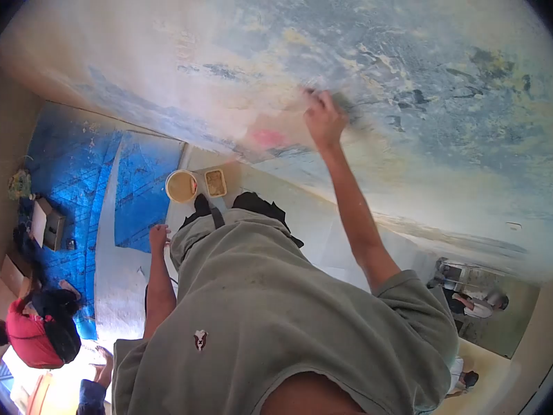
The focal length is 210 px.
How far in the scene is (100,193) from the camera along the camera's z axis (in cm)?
104.4

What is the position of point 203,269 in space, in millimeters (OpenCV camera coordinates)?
(-123, 104, 332)

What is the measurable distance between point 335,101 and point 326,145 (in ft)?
0.310

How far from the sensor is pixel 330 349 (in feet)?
0.530

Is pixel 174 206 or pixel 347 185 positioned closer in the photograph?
pixel 347 185

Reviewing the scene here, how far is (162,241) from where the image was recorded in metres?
0.562

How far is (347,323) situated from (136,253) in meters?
1.481

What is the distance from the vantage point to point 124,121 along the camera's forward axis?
100.0 cm

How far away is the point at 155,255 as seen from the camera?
0.493 metres

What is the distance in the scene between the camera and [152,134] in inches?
44.00

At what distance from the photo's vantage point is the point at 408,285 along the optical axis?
23.8 cm

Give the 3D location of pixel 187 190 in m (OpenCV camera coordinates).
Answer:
(-0.544, -0.107, 1.219)

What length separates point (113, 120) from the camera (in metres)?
1.004

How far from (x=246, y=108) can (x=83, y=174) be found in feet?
4.154

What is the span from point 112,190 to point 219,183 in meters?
0.743

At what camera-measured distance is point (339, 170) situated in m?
0.422

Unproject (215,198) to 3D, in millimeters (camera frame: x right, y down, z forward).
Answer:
(-397, -56, 1347)

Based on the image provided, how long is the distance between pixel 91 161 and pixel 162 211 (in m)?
0.638

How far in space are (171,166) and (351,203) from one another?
1158 millimetres
